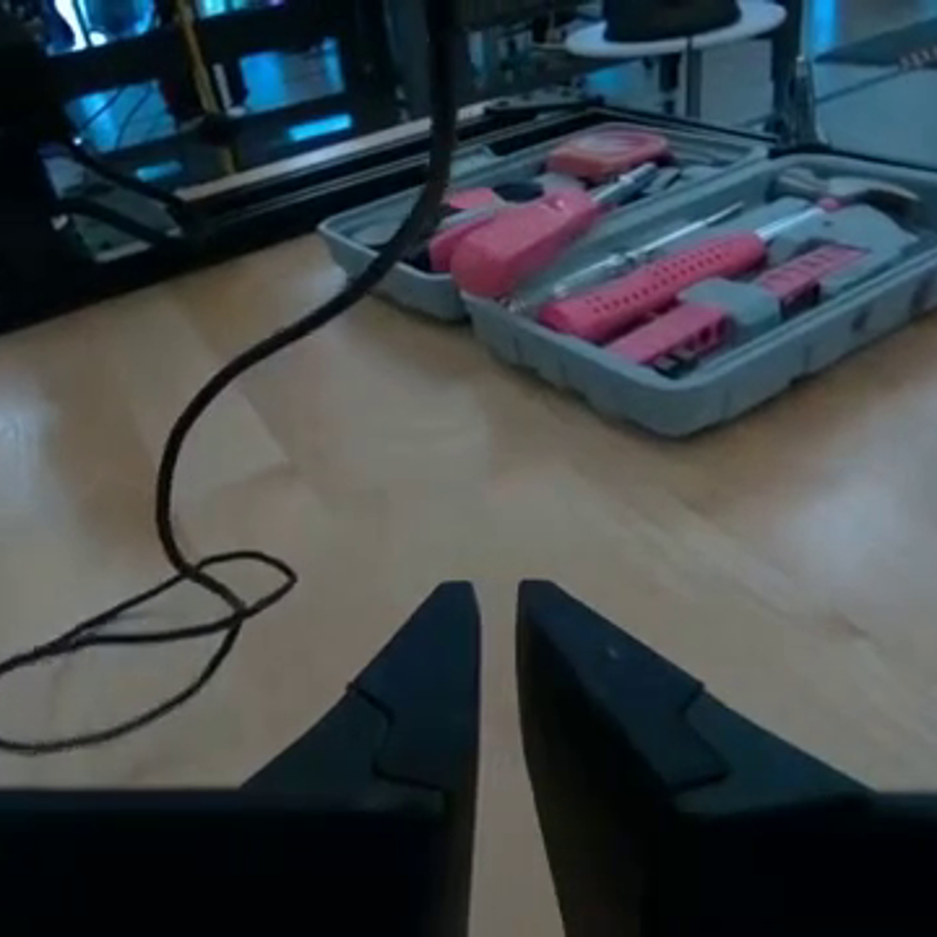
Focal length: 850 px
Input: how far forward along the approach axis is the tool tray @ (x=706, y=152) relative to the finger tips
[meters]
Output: 0.370
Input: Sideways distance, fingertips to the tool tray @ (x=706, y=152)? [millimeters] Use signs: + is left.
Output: -139
